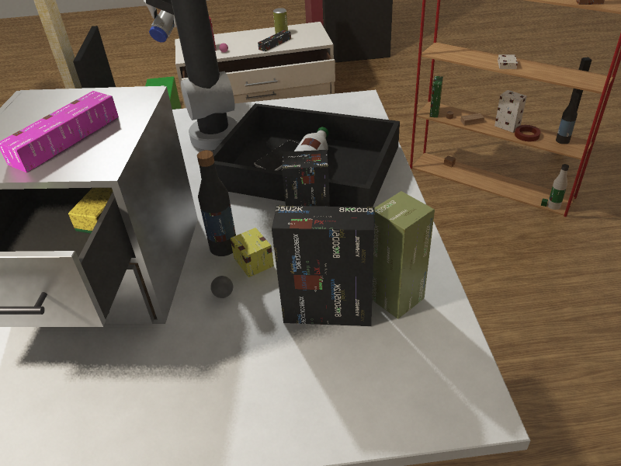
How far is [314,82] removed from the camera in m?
2.658

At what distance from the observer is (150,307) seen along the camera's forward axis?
3.322 feet

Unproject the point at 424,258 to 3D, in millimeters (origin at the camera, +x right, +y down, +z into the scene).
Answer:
(199, 44, 971)

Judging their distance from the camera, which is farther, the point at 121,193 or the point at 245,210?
the point at 245,210

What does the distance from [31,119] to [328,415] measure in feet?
2.361

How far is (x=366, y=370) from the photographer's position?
93.5cm

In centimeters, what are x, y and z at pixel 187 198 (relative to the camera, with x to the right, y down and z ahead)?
(-26.2, -7.4, 118.8)

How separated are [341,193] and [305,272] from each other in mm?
345

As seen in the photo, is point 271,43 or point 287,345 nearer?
point 287,345

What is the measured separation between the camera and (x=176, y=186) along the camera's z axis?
1.112 metres

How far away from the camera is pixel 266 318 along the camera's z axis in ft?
3.384

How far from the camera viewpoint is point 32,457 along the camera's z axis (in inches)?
33.28

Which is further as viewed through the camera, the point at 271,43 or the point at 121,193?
the point at 271,43

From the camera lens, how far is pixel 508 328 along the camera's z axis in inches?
85.03

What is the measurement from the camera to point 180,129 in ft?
5.200

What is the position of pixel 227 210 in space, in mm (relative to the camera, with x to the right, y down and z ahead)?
(-166, -44, 1107)

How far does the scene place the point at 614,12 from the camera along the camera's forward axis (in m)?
2.059

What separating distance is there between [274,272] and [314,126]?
0.521 m

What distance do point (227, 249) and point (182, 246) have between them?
9.0 cm

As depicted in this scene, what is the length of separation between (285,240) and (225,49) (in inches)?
79.64

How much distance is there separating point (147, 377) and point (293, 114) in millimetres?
812

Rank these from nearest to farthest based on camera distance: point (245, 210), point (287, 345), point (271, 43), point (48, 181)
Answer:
point (48, 181) < point (287, 345) < point (245, 210) < point (271, 43)

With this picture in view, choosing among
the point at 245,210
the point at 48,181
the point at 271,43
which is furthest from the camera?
the point at 271,43
